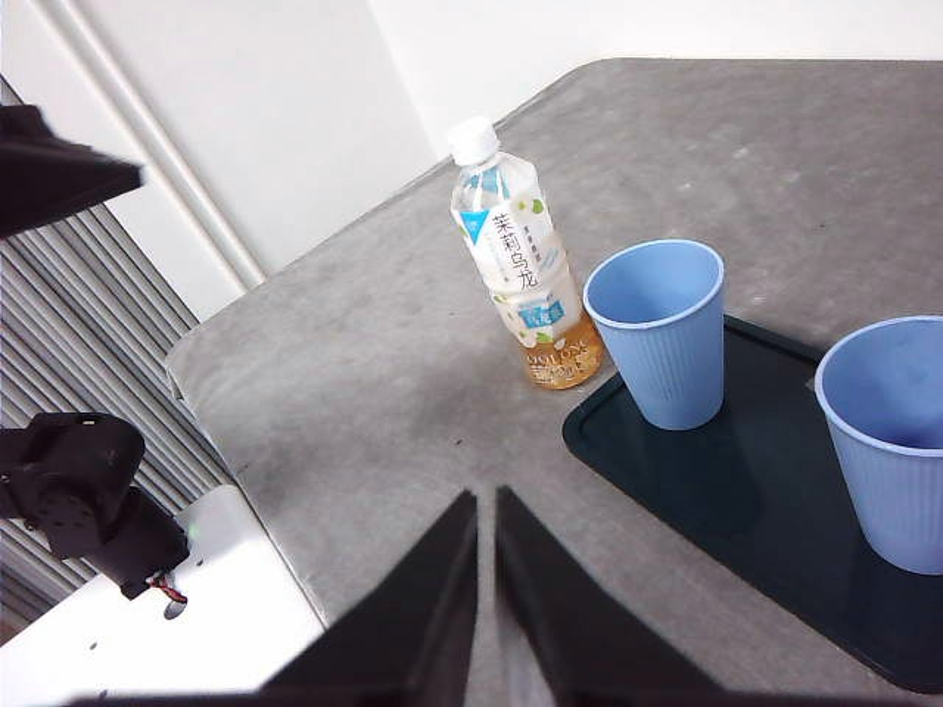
From the image, the width of the pale bottle is estimated at 6 cm.
From where the picture was taken, the pale bottle is about 44 cm away.
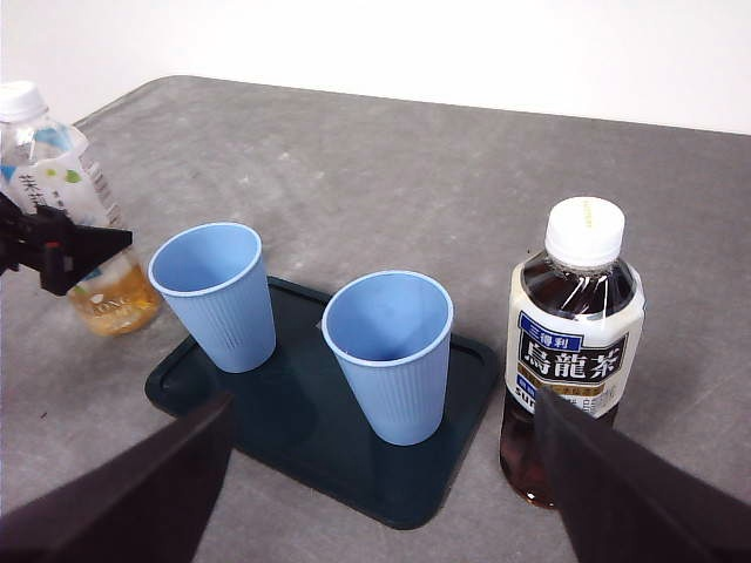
From the image, the width of the cups is estimated at 8 cm.
From where the picture was taken, the held bottle at (70,198) is about 38 cm away.
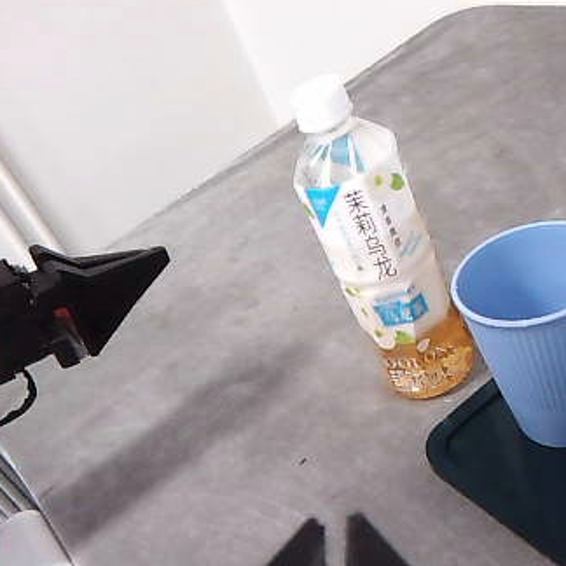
From the image, the width of the jasmine bottle is estimated at 6 cm.
From where the picture was taken, the jasmine bottle is about 43 cm away.
